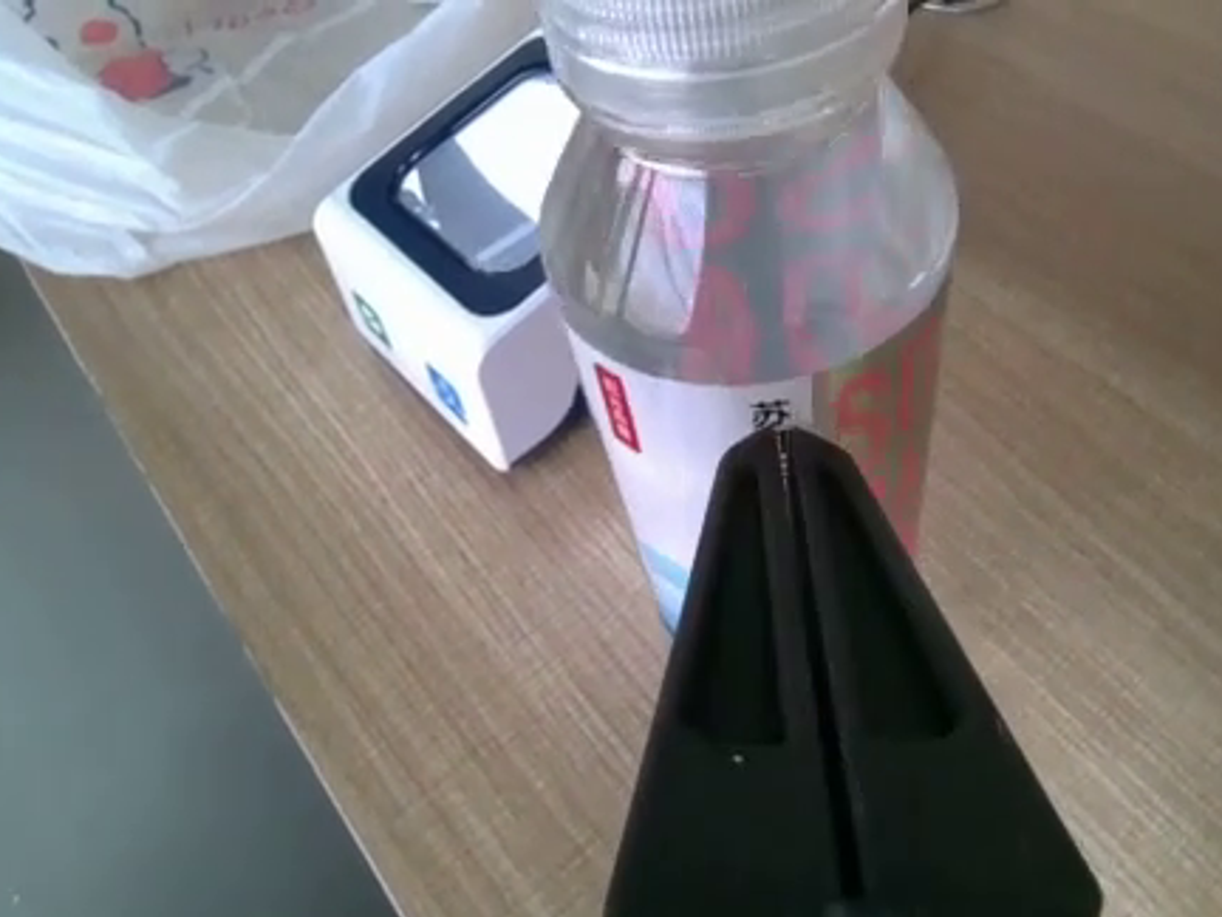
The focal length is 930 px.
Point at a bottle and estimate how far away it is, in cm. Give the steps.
Location: (734, 329)
Edges: (564, 314), (940, 314)
Apparent span = 940 − 564 = 376 px
Physical span ≈ 4.9 cm
Depth = focal length × physical span ÷ apparent span = 930 × 4.9 ÷ 376 = 12.1 cm
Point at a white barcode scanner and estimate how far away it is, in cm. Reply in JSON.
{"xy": [425, 227], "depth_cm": 27.4}
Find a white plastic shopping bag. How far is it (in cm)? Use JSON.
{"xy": [134, 131], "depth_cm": 30.7}
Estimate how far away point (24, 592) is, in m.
1.133
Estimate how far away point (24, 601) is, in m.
1.128
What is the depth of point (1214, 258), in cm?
30.2
